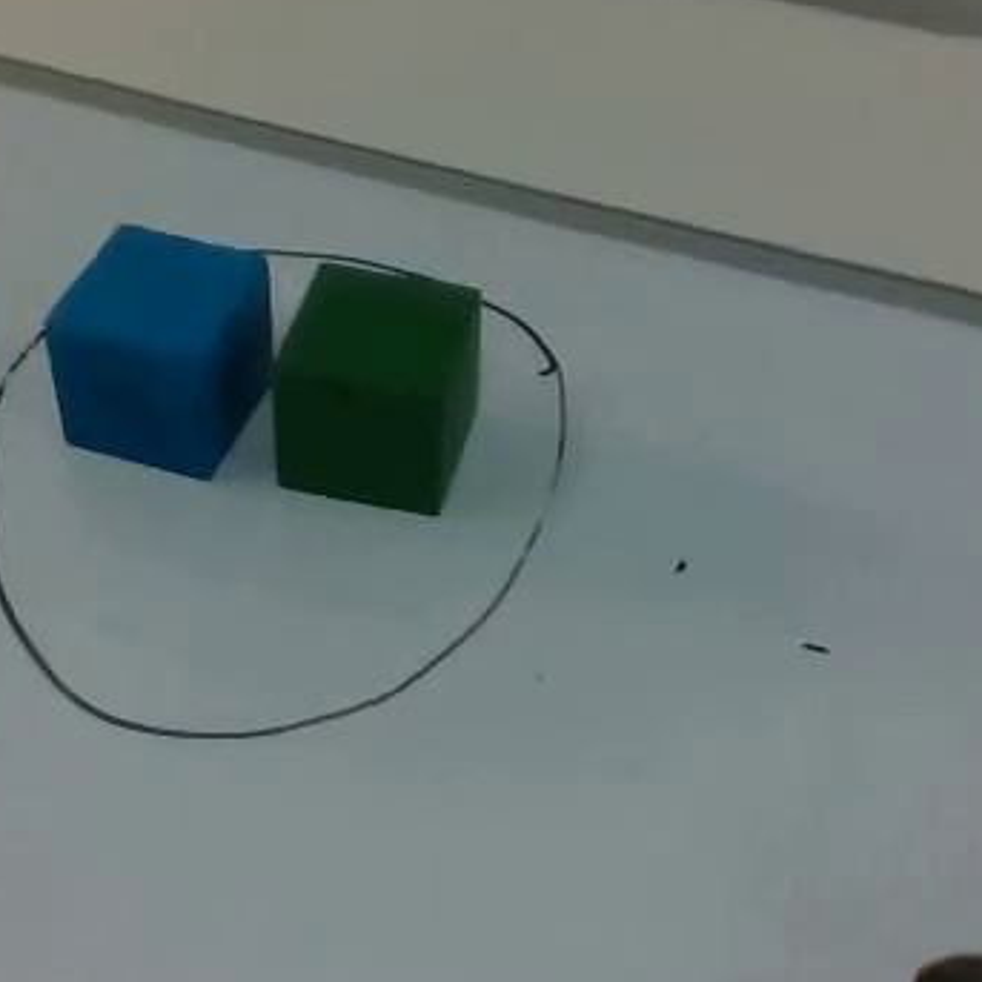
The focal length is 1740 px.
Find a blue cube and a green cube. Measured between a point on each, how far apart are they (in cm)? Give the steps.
Blue cube: pixel (158, 333), depth ~ 48.8 cm
Green cube: pixel (376, 385), depth ~ 47.5 cm
Offset in the image plane ~ 6.3 cm
Depth offset = 48.8 - 47.5 = 1.3 cm
Distance = sqrt(offset in the image plane**2 + depth offset**2) = sqrt(6.3**2 + 1.3**2) = 6.4 cm
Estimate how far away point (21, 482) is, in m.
0.523
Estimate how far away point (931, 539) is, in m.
0.503
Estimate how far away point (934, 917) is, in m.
0.422
